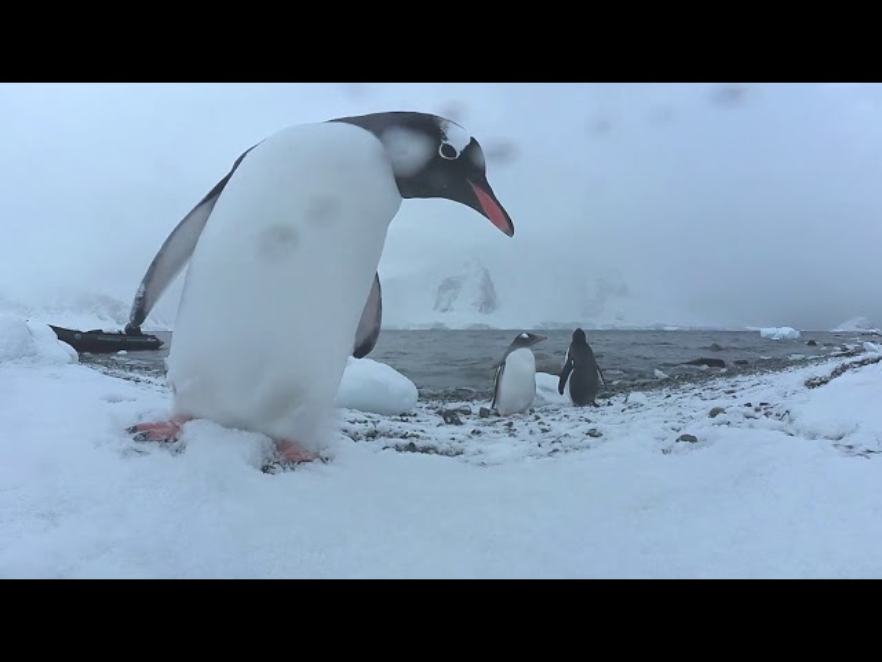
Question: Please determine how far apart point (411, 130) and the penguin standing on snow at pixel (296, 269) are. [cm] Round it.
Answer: 28

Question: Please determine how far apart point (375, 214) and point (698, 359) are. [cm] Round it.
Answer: 66

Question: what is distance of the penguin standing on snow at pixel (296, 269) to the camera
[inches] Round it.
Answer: 38

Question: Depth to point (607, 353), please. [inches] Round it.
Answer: 49

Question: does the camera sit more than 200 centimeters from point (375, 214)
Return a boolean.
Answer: False

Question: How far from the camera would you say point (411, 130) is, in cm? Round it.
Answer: 107

